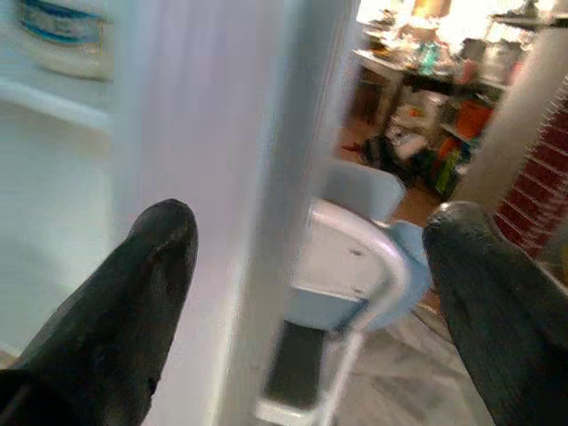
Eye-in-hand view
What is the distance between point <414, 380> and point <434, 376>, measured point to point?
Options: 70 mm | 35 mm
70 mm
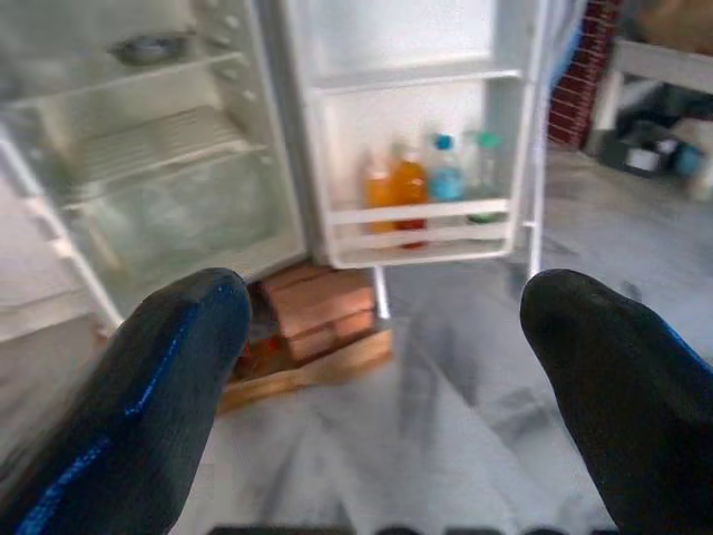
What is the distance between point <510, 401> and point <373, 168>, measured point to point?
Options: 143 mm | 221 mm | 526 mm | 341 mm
526 mm
